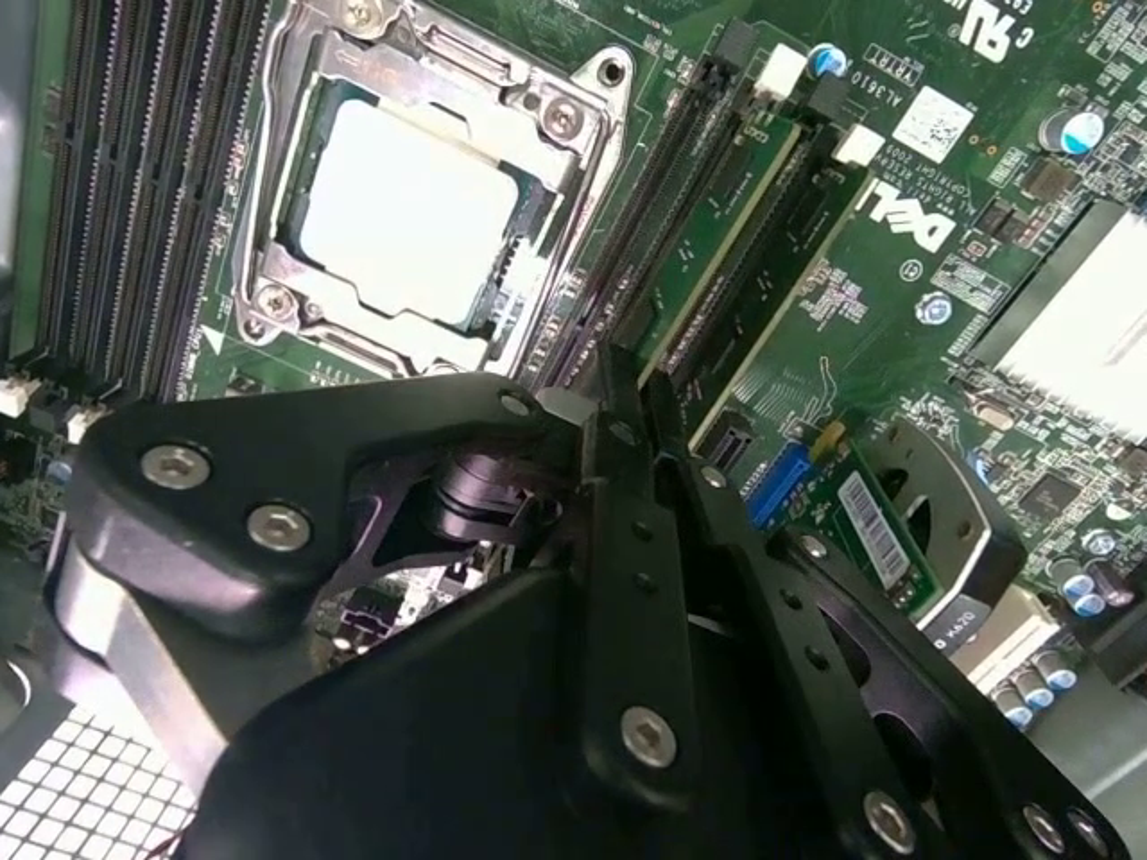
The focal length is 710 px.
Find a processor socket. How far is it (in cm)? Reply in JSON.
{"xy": [432, 180], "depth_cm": 15.7}
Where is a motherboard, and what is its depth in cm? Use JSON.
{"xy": [325, 219], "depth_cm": 16.3}
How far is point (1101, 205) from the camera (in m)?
0.153
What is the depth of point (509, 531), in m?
0.112
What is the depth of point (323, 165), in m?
0.158
